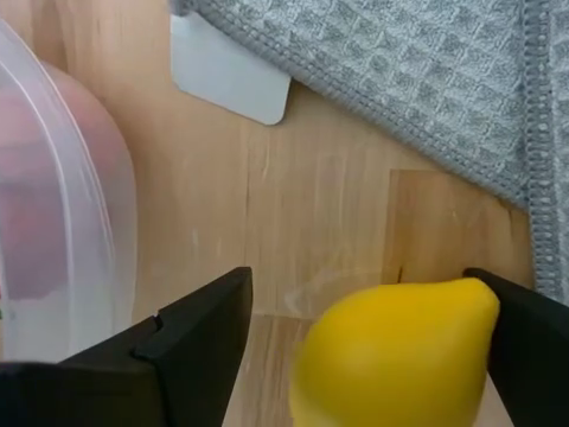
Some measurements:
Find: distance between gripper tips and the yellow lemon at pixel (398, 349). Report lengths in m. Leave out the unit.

0.030

